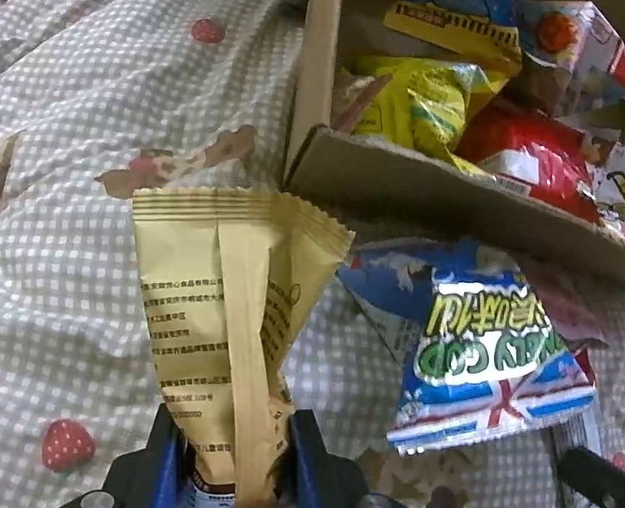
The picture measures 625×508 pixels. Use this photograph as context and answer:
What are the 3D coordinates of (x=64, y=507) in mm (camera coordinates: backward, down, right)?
(-62, 46, -44)

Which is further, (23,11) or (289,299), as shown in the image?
(23,11)

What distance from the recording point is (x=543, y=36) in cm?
20.0

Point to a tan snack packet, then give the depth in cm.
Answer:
(223, 308), 9.7 cm

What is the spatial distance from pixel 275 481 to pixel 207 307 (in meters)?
0.044

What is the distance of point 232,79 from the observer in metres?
0.236

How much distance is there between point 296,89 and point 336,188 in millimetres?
72

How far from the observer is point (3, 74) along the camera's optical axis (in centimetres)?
20.8

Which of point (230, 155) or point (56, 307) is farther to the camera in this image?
point (230, 155)

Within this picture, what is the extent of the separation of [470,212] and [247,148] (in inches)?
4.14

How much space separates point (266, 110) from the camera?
0.725ft

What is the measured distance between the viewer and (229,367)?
0.093 metres

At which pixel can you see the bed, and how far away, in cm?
(16, 207), 18.0 cm

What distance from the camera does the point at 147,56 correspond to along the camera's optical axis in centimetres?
22.6

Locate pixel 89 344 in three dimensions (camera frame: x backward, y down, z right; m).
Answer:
(-0.158, 0.035, -0.089)

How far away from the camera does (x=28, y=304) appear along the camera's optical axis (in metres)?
0.159

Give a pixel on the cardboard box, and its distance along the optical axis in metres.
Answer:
(432, 193), 0.168 metres

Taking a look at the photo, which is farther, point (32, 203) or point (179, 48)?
point (179, 48)

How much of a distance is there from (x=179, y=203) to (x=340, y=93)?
98 mm

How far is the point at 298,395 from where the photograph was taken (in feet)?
0.557
